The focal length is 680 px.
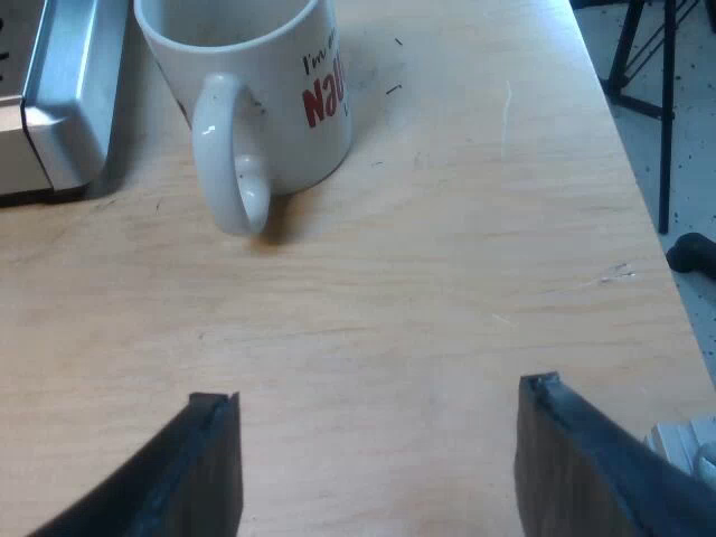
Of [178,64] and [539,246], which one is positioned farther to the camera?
[539,246]

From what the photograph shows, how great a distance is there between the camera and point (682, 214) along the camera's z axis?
3.865ft

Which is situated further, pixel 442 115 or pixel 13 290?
pixel 442 115

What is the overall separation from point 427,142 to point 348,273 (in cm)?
8.8

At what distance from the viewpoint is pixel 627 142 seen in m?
1.256

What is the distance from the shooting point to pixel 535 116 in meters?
0.361

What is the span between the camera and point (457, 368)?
0.294 m

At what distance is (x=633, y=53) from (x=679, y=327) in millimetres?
1205

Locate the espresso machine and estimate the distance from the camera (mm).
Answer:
(67,101), 327 mm

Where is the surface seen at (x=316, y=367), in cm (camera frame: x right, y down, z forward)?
(-2.3, 3.8, 30.1)

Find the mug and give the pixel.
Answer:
(253, 101)

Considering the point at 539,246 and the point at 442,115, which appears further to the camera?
the point at 442,115

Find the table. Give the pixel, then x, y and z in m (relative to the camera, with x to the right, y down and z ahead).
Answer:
(448, 257), at (0.038, -0.011, 0.322)

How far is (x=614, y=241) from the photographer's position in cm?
31.8

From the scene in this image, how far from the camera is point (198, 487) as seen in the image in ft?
0.307

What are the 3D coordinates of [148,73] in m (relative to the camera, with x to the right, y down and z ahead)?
(-0.130, -0.123, 0.406)

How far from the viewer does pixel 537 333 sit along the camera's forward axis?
0.299 metres

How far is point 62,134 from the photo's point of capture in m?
0.327

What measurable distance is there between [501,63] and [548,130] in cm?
5.5

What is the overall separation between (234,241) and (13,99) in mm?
119
